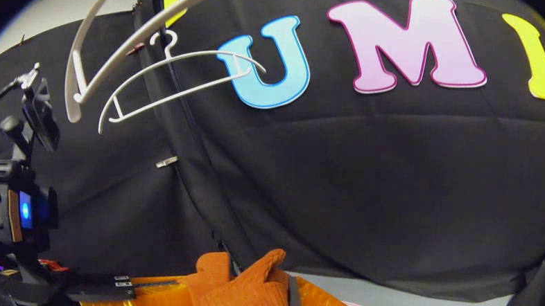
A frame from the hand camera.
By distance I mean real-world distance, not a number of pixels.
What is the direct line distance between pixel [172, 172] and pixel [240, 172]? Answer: Around 34.6 cm.
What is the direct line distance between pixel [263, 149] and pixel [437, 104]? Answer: Around 57.6 cm.
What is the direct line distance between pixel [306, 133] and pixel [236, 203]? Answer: Around 58.3 cm.
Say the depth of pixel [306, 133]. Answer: Its depth is about 66.0 cm.
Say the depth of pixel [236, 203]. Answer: The camera is 103.8 cm from pixel [236, 203].
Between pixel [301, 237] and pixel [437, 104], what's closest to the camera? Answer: Pixel [437, 104], by the look of it.
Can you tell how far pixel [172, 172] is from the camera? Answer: Roughly 97.2 cm.
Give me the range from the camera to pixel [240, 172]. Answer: 91.3 cm.
